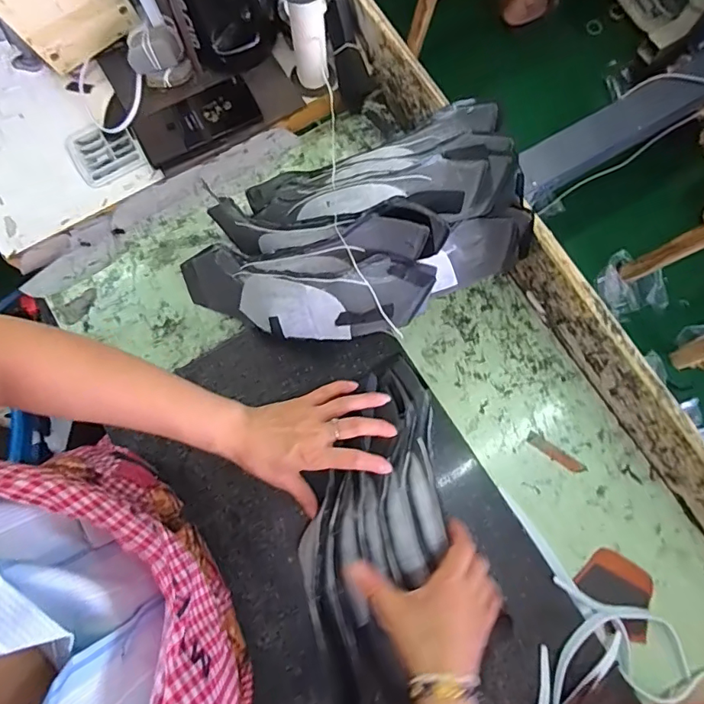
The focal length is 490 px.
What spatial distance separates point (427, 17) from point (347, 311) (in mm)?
1339

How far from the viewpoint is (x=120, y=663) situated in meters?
0.247

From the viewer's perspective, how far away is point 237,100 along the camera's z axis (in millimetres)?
624

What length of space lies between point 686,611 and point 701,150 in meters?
1.547

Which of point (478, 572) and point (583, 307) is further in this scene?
point (583, 307)

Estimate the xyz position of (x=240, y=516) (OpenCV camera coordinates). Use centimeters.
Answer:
(-12.2, 18.1, 53.5)

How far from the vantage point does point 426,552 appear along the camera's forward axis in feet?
1.548

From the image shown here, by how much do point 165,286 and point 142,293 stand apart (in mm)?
30

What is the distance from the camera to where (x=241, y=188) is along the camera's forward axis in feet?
2.138

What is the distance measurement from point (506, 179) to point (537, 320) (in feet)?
0.600

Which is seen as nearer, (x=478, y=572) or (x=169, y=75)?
(x=478, y=572)

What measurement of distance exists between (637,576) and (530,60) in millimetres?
1619

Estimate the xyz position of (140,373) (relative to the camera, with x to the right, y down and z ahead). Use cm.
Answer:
(-17.0, 1.7, 39.0)

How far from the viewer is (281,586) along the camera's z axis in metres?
0.520

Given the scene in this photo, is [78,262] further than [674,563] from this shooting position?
Yes

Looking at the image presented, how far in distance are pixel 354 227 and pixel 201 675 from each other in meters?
0.384

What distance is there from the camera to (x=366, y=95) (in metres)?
0.656

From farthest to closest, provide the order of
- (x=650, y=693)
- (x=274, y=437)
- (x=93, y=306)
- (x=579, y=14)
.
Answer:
(x=579, y=14) > (x=93, y=306) > (x=650, y=693) > (x=274, y=437)

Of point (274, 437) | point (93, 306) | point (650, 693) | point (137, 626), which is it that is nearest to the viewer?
point (137, 626)

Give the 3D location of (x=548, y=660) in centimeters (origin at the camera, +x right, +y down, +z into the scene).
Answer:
(20.2, 31.6, 49.9)

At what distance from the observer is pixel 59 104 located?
64.5cm

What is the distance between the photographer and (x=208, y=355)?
1.859ft

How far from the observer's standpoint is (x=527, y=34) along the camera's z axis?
159.5 cm
